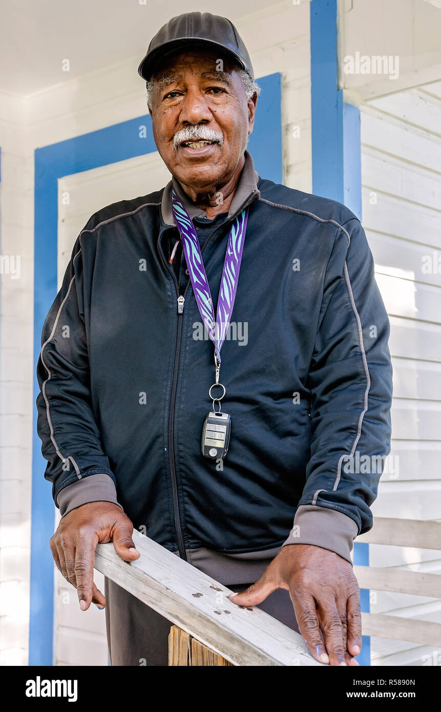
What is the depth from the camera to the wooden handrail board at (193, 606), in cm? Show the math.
Opposite edges: (101, 544), (292, 666)
Actual span parallel to the image plane ≈ 35.9 cm
Apparent span = √((292 - 101)² + (666 - 544)²) = 227 px
Focal length ≈ 710 px
Distance from the camera = focal length × actual span / apparent span = 710 × 35.9 / 227 = 112.3 cm
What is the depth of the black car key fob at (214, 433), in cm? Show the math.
Opposite edges: (219, 412), (214, 460)
Actual span parallel to the image plane ≈ 10.2 cm
Apparent span = √((219 - 214)² + (460 - 412)²) = 48 px
Distance from the camera = focal length × actual span / apparent span = 710 × 10.2 / 48 = 150.9 cm
